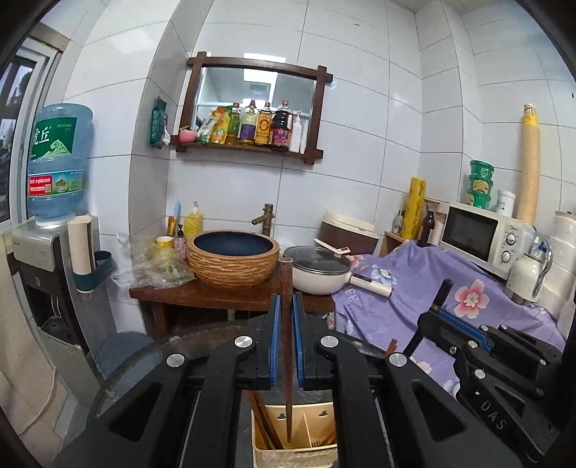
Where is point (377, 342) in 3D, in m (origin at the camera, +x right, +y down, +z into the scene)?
(0.338, 0.378, 0.723)

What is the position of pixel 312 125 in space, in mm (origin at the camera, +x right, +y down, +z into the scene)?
(128, -603, 1020)

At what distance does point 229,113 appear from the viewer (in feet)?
2.92

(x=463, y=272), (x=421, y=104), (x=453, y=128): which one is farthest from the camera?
(x=421, y=104)

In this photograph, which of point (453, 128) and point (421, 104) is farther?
point (421, 104)

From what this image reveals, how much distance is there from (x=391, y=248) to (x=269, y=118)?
101.1 centimetres

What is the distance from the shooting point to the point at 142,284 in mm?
695

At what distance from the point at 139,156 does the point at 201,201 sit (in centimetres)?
44.9

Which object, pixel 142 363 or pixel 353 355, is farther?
pixel 142 363

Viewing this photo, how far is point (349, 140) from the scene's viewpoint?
1.11 m

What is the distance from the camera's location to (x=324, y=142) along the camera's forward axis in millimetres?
1093

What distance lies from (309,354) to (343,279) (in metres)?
0.78

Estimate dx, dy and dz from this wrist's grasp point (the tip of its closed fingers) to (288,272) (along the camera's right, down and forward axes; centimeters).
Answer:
(0.0, -1.7, -0.6)

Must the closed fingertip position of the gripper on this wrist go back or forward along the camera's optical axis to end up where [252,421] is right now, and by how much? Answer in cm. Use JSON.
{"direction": "forward", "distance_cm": 7.0}

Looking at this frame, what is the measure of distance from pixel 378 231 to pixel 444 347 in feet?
4.26

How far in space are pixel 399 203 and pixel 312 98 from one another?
83.1 centimetres

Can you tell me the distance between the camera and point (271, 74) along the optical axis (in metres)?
0.92

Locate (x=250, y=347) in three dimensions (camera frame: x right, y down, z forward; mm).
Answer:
(-14, 40, 76)

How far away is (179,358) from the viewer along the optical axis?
0.213 ft

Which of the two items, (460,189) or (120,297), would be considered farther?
(460,189)

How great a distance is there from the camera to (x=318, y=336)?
84 millimetres

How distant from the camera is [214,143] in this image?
91.2 centimetres

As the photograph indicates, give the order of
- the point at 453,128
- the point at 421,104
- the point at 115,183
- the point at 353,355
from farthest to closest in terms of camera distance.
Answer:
the point at 421,104 → the point at 453,128 → the point at 115,183 → the point at 353,355

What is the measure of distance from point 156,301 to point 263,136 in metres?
0.85

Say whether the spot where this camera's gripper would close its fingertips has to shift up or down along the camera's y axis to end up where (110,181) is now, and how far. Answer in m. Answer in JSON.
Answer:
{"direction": "up", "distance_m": 0.255}

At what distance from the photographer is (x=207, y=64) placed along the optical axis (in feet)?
2.67

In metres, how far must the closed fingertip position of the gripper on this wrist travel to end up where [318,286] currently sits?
0.70
